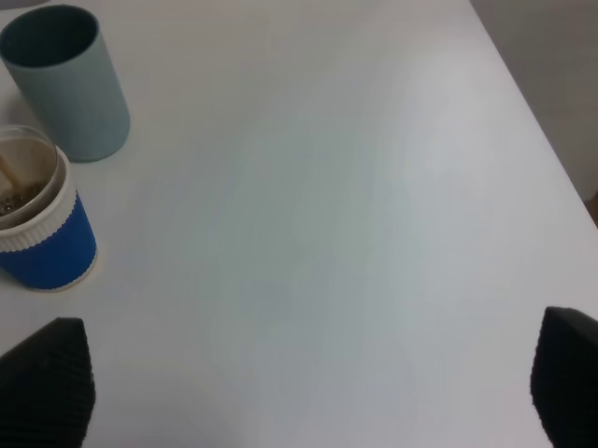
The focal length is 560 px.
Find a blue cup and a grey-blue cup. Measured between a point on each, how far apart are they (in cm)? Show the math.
Blue cup: pixel (36, 233), depth ≈ 32.5 cm
Grey-blue cup: pixel (66, 82), depth ≈ 38.7 cm
Difference across the image ≈ 10.3 cm
Depth difference = 38.7 - 32.5 = 6.2 cm
Straight-line distance = sqrt(difference across the image^2 + depth difference^2) = sqrt(10.3^2 + 6.2^2) = 12.0 cm
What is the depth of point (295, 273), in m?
0.39
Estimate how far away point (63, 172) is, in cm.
33.9
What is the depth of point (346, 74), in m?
0.52
